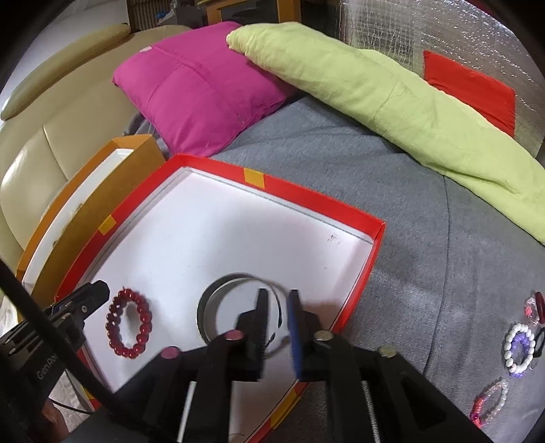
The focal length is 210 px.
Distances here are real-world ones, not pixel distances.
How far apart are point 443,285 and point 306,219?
0.148m

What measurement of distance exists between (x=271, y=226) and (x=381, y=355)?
0.460 ft

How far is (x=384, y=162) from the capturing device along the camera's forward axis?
244 mm

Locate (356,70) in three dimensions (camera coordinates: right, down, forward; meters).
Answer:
(0.113, -0.238, 0.205)

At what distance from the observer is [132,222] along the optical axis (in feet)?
0.723

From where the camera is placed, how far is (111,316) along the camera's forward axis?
0.145 metres

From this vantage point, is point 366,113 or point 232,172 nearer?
point 232,172

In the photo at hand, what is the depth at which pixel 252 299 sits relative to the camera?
5.84 inches

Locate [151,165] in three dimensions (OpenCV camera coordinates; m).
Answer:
(-0.186, -0.112, 0.257)

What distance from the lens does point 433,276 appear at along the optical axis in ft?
0.501

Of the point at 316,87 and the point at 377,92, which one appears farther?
the point at 316,87

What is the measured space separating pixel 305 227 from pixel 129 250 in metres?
0.191

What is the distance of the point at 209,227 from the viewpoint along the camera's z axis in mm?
195

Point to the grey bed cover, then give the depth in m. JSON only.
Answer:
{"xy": [425, 238], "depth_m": 0.176}

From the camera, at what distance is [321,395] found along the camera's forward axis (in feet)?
0.366

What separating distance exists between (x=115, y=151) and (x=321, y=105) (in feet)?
1.313

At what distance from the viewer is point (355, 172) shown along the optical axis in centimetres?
23.3

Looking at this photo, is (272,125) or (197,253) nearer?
(197,253)
